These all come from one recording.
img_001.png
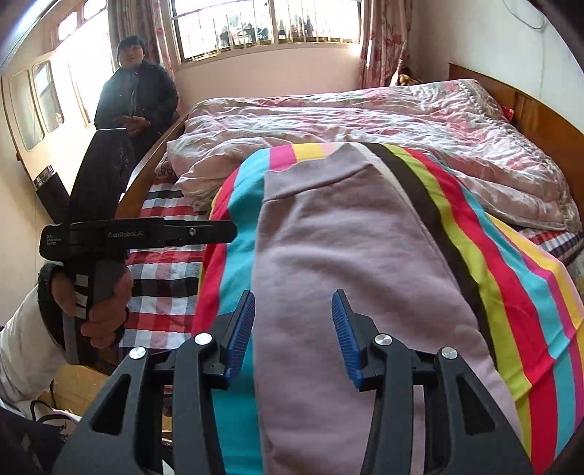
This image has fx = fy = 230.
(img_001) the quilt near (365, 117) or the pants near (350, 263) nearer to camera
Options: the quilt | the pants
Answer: the pants
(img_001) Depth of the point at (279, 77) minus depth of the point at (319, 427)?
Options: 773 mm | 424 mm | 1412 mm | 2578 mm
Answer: 1412 mm
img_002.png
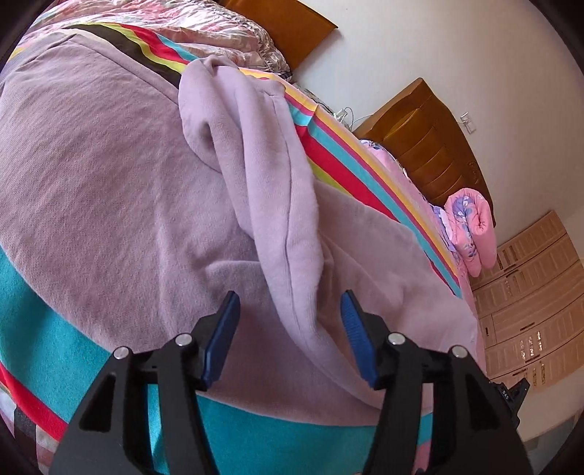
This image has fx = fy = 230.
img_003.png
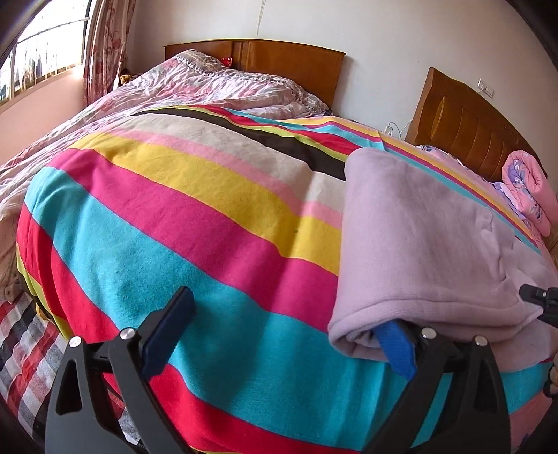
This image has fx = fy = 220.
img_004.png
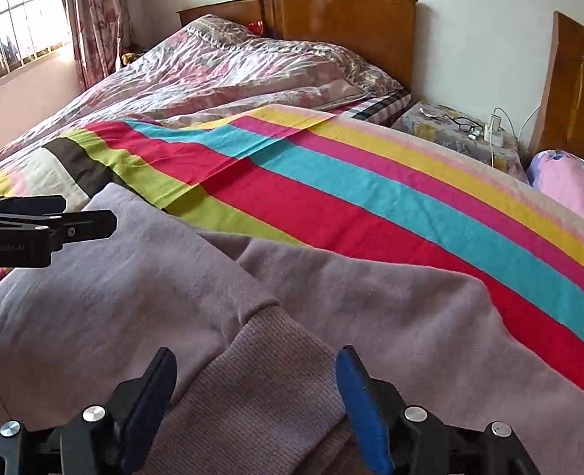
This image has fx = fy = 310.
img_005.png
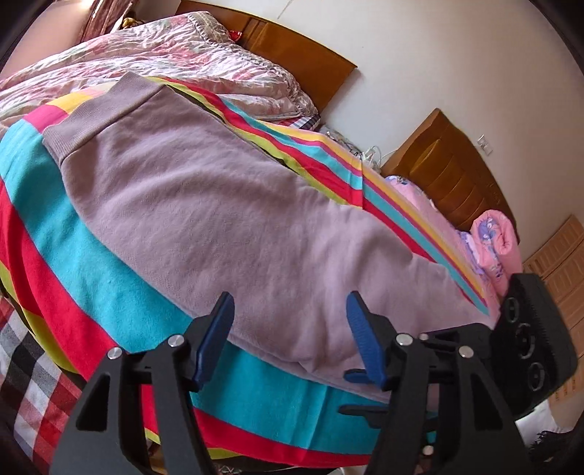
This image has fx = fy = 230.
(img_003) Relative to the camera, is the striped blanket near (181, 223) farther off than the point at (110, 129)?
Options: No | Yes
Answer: No
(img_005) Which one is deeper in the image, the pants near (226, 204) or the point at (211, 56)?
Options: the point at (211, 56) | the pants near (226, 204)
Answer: the point at (211, 56)
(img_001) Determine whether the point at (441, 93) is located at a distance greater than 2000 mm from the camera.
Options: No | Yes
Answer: No
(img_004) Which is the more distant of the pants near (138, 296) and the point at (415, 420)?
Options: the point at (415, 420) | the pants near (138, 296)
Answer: the pants near (138, 296)
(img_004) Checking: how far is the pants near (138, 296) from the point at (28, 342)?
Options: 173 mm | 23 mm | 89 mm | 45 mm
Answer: 89 mm
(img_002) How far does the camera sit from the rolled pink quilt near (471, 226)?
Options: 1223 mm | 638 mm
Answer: 1223 mm
